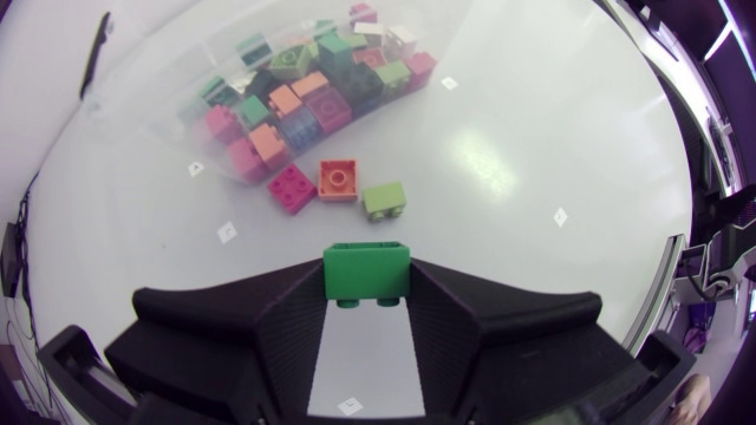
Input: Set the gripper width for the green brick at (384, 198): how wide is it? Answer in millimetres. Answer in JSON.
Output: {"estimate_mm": 31}
